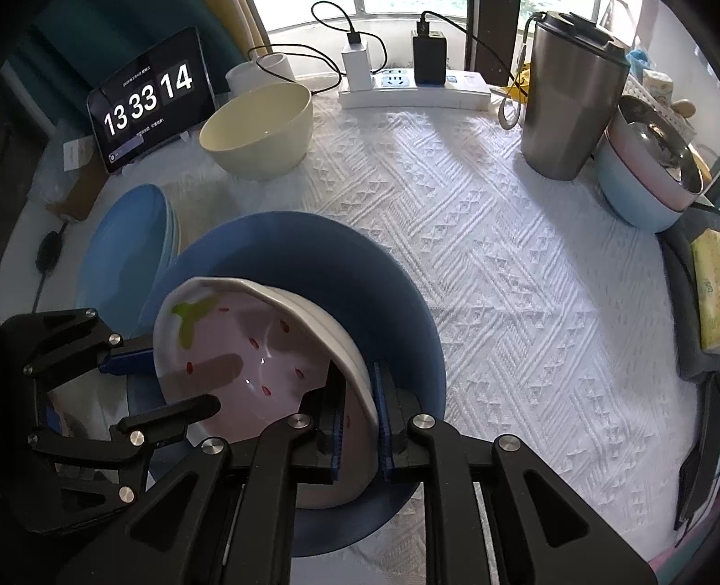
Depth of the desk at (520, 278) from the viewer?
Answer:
189 mm.
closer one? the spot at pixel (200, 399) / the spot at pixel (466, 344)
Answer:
The spot at pixel (200, 399).
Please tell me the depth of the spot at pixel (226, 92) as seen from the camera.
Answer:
349 mm.
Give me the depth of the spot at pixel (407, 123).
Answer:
267 mm.
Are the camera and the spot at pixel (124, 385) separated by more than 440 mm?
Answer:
No.
